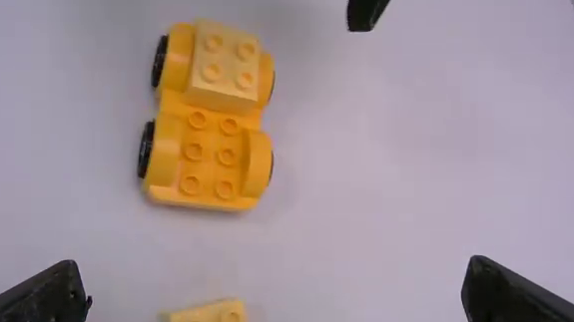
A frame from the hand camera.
- Which way should the black wheel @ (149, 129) slide to reach the nearer side edge of the photo, right or left?
= left
- Answer true or false: in the wrist camera view, the gripper is to the left of the black wheel.
= false
